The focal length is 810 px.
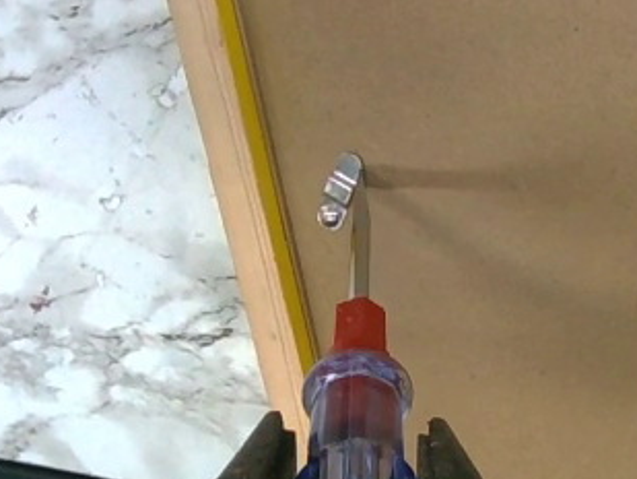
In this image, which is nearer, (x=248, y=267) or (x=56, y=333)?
(x=248, y=267)

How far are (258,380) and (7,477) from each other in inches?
6.05

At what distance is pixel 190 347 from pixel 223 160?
79 millimetres

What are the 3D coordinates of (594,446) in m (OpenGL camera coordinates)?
(0.080, -0.060, -0.222)

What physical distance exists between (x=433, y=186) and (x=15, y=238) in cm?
16.6

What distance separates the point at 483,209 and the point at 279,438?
4.43 inches

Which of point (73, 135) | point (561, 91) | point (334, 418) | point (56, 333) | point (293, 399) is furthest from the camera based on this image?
point (56, 333)

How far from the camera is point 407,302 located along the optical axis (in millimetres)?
239

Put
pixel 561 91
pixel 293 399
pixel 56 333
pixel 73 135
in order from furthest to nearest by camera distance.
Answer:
pixel 56 333
pixel 73 135
pixel 293 399
pixel 561 91

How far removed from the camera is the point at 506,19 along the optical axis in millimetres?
203

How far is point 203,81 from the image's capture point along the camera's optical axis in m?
0.232

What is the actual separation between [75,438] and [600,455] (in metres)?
0.211

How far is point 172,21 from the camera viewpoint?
0.250 meters

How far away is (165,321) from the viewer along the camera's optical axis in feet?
0.944

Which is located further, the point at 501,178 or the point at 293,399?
the point at 293,399

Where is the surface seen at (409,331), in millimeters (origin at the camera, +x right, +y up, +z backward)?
(27, -28, -241)

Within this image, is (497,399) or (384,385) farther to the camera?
(497,399)

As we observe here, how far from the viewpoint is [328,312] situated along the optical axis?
0.830 ft

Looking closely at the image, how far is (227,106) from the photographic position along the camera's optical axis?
9.08 inches

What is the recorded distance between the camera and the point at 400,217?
0.761ft

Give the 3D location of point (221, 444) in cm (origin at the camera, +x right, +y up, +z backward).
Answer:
(-3.5, -7.5, -29.4)

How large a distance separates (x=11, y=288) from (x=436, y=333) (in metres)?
0.172

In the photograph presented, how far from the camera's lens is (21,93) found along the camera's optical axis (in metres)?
0.286
